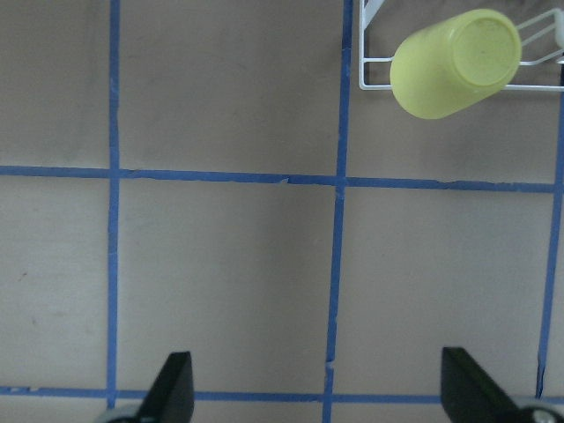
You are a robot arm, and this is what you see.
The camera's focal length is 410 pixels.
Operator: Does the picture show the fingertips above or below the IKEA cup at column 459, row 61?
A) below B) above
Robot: A)
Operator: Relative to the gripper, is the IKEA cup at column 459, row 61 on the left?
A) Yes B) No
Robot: B)
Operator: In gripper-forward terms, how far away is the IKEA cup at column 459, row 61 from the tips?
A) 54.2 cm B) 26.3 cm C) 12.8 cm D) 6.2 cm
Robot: C)
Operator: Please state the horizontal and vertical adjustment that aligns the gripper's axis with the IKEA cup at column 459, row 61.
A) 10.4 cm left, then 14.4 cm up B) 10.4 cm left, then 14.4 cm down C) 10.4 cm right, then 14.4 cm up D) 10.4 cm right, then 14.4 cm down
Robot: C)
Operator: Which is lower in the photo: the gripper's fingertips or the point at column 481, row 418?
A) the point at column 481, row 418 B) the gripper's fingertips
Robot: A)
